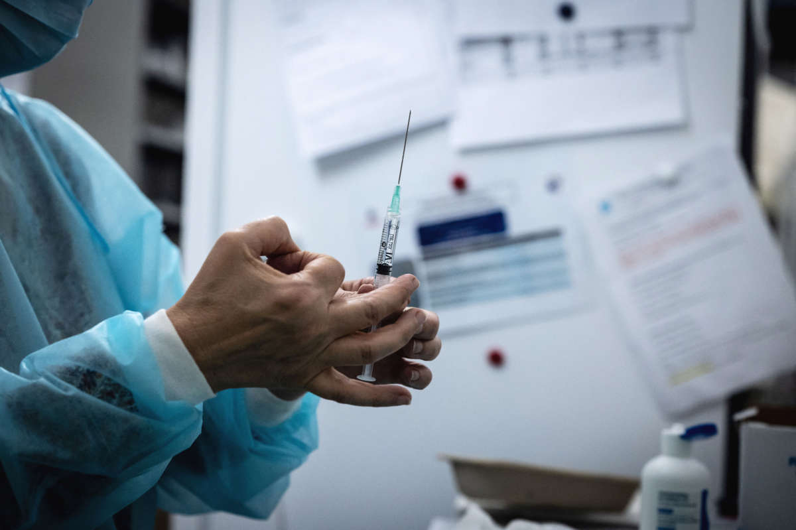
What's the length of the vector from the white cuff near (x=175, y=362) to the point at (x=332, y=323)? Use cm. A rough figure will do. Number only. 10
I want to know how far the point at (x=54, y=215) is from the point at (x=294, y=450). Use cm. A rough figure will do. Number only. 26
Is the white cuff near (x=175, y=362) in front of the point at (x=54, y=215), as seen from the camera? yes
Work out how far the point at (x=294, y=450) is from the camera's viewpoint. Use cm. A rough figure will do. Number only. 65
what is distance of the point at (x=332, y=323) to the camera
Use cm. A rough figure will do. Number only. 51
So how far away from us is the point at (x=19, y=20) in this picture? Use cm. A rough figure will do. Number only. 58
